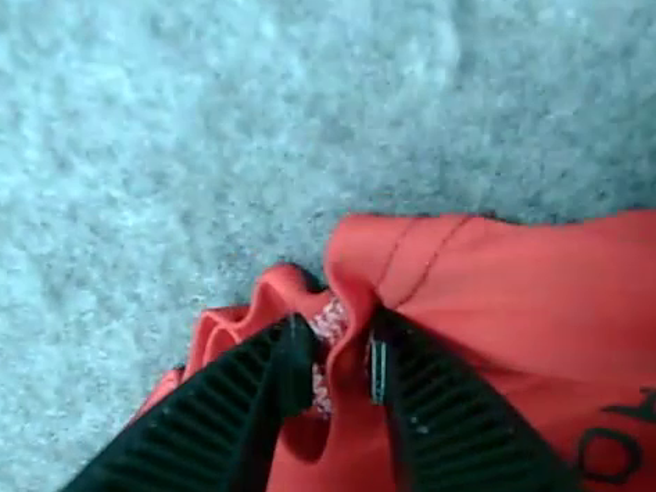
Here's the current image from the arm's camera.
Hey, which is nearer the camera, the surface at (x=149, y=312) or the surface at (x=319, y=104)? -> surface at (x=319, y=104)
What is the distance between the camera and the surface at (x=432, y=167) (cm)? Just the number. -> 12.8
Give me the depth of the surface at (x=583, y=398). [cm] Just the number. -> 12.6
